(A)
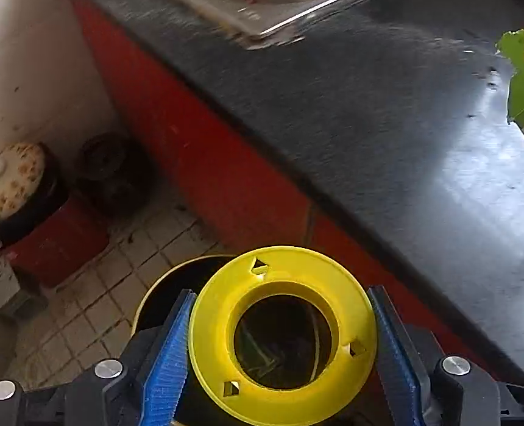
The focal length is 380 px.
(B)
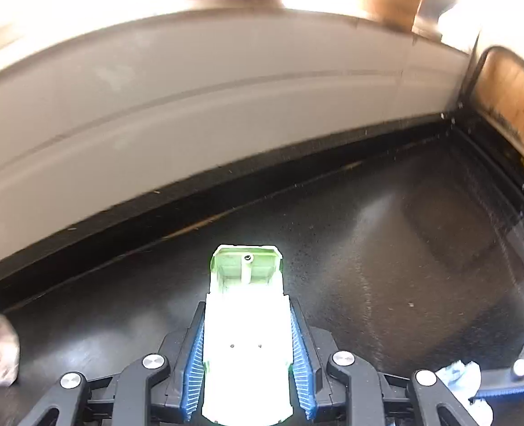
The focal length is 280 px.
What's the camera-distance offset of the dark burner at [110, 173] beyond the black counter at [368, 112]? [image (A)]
Approximately 68.2 cm
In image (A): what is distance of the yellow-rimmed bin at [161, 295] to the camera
Approximately 50.4 cm
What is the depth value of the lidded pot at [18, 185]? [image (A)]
Approximately 77.1 cm
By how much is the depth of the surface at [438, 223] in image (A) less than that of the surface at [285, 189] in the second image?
5.7 cm
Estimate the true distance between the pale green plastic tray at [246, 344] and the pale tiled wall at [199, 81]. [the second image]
Approximately 16.7 cm
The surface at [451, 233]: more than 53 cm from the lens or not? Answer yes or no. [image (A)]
No
